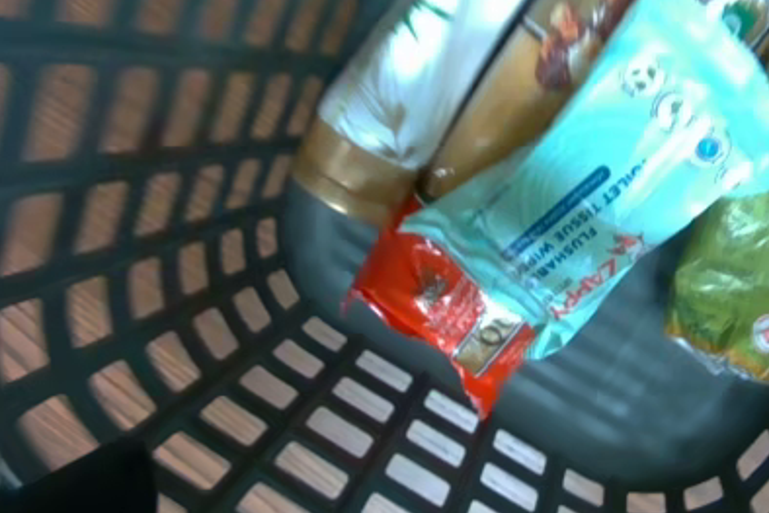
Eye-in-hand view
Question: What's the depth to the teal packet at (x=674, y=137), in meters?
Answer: Around 0.202 m.

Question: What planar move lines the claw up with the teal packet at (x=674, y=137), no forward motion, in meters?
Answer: 0.064 m to the right; 0.015 m up.

